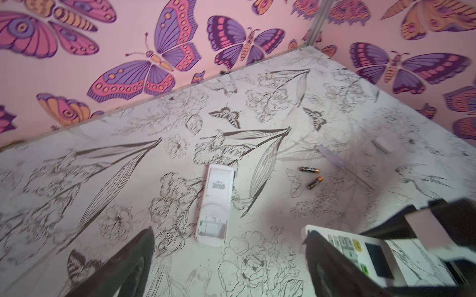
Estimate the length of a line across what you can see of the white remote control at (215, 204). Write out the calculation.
Real size: about 5.5 cm
Opposite edges: (201, 202), (230, 207)
Size in the image = sqrt((230 - 201)^2 + (207 - 202)^2) = 29 px
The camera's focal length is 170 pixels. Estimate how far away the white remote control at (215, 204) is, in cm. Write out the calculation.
Depth = focal length * real size / size in the image = 170 * 5.5 / 29 = 32.2 cm
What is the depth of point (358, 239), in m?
0.233
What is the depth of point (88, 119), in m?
0.426
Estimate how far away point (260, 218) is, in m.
0.324
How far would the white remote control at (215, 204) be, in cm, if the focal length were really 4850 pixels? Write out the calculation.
Depth = focal length * real size / size in the image = 4850 * 5.5 / 29 = 919.8 cm
